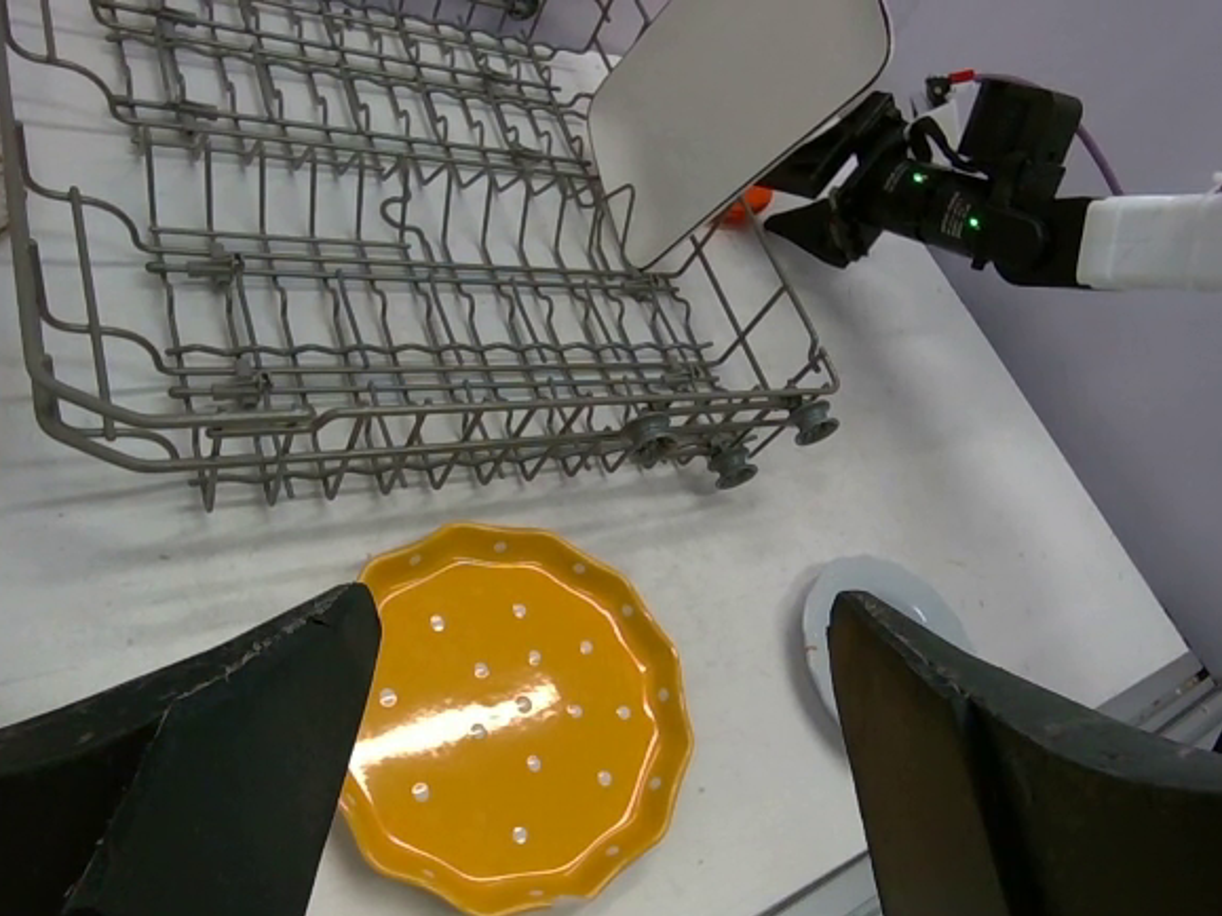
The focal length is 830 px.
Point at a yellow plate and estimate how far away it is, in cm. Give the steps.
Pixel: (524, 750)
Opposite edges: (504, 914), (537, 532)
Size in the image = sqrt((537 - 504)^2 + (914 - 532)^2) = 383 px
Physical size ≈ 19.2 cm
Depth = focal length * physical size / size in the image = 830 * 19.2 / 383 = 41.6 cm
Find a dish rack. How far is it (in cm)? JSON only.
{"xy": [345, 264], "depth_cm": 51.2}
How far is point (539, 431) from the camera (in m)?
0.519
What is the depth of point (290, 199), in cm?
51.8
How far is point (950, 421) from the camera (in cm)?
73.4
